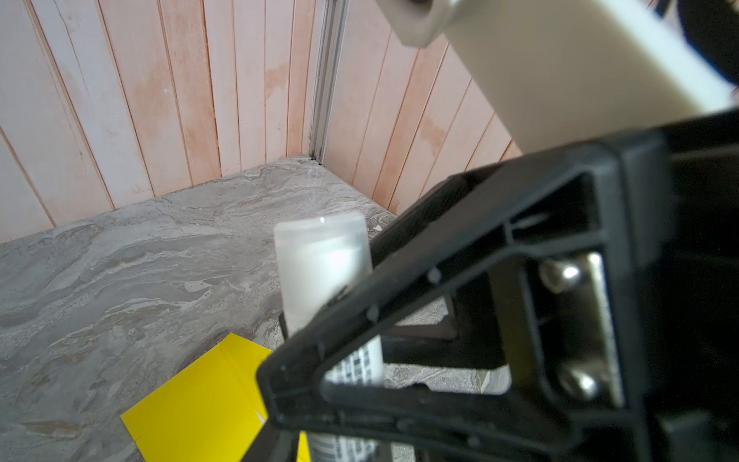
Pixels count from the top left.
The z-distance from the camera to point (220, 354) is 33.4cm.
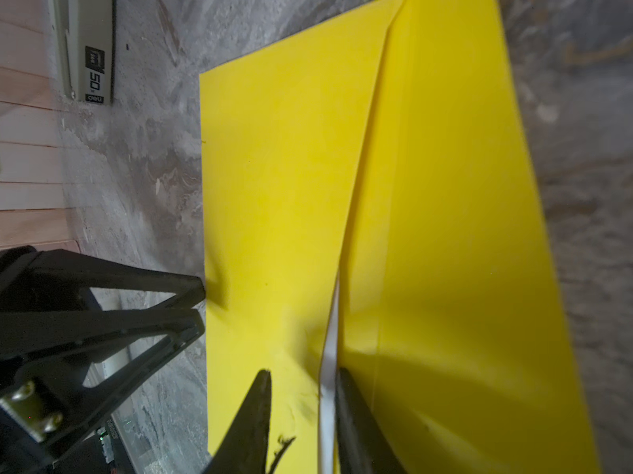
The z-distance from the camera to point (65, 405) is 10.9cm.
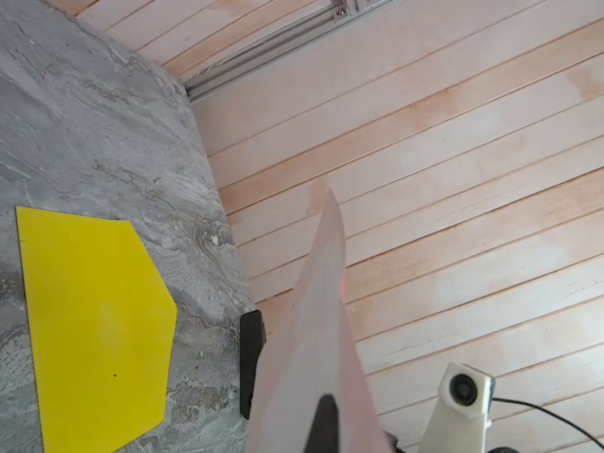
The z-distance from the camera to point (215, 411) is 53.1cm.
